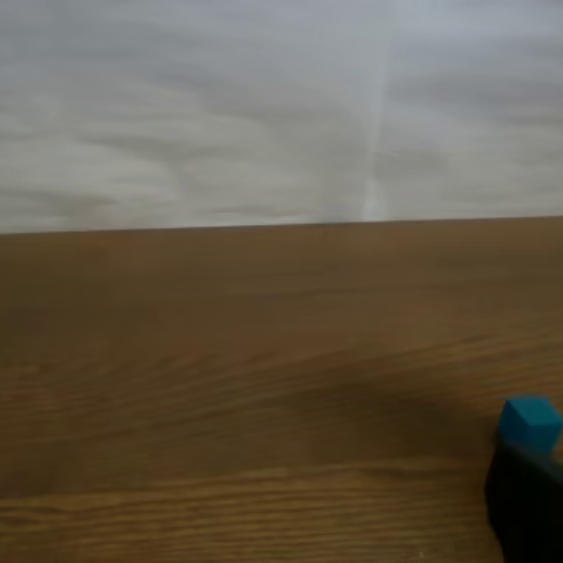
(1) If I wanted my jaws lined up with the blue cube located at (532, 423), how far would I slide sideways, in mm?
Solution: 175 millimetres right
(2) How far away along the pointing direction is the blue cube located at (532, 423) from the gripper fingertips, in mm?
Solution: 186 millimetres
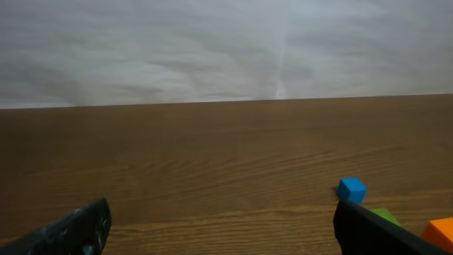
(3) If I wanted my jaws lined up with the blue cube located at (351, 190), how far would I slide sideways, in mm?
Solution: 170 millimetres right
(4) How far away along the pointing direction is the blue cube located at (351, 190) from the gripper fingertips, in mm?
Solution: 187 millimetres
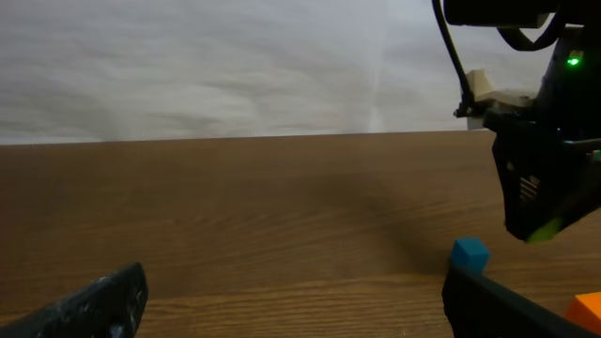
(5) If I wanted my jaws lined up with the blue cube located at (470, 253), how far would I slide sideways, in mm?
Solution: 175 millimetres right
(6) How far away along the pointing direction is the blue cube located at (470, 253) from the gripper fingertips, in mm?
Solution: 186 millimetres
